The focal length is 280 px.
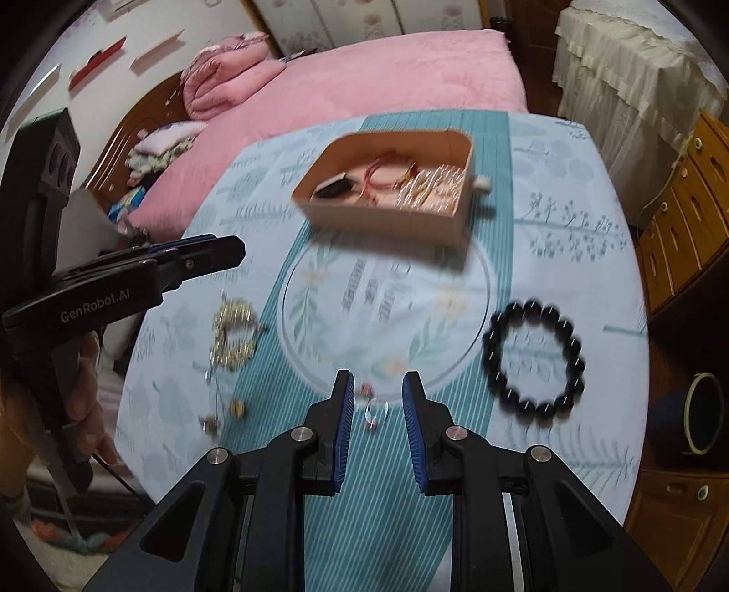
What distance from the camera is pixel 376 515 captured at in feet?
0.564

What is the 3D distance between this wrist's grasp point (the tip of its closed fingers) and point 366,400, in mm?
89

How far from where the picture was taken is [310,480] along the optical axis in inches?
2.53

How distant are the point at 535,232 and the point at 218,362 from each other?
35.2cm

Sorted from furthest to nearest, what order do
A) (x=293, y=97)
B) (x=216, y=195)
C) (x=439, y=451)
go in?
(x=293, y=97) > (x=216, y=195) > (x=439, y=451)

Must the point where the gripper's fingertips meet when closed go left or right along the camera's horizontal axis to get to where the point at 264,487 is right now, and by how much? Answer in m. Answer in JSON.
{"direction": "left", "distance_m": 0.028}

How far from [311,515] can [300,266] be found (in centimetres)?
24.3

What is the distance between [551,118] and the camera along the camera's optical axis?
0.287 metres

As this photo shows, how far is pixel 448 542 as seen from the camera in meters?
0.149

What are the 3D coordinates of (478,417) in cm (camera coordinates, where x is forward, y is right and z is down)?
(18.3, 7.4, 7.5)

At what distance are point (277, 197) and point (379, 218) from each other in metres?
0.201

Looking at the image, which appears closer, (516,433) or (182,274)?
(182,274)

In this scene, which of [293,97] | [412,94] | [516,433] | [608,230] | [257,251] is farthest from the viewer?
[293,97]

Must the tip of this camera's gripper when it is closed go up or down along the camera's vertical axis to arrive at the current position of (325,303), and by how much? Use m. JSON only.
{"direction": "up", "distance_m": 0.047}

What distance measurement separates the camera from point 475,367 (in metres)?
0.199

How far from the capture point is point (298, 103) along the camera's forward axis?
840 millimetres

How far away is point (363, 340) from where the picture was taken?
0.765ft

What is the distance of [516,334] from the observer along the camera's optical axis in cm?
19.8

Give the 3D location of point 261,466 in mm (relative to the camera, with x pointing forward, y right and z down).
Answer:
(64, -32, 42)

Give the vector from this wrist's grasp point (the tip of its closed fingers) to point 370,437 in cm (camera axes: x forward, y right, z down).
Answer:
(7.0, -0.6, 5.8)

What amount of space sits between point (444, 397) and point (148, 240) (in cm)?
133.4

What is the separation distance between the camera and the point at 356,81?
79.5 cm

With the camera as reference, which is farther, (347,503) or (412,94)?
(412,94)

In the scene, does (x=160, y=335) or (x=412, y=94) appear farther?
(x=412, y=94)

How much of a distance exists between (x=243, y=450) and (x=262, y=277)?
0.617 feet

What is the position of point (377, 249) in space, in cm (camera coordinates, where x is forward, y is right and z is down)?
(26.6, 0.1, -6.2)

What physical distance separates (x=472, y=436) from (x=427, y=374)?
0.428 ft
